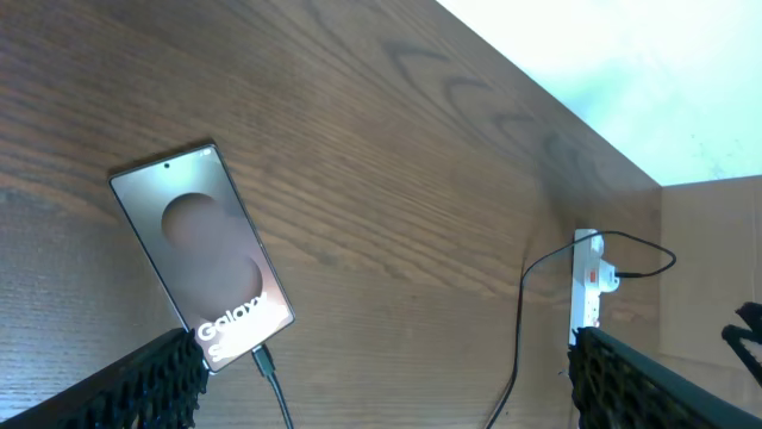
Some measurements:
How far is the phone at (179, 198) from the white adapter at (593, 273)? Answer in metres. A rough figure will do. 0.60 metres
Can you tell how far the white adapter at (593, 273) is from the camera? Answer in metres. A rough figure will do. 0.62 metres
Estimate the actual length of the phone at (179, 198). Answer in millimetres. 162 millimetres
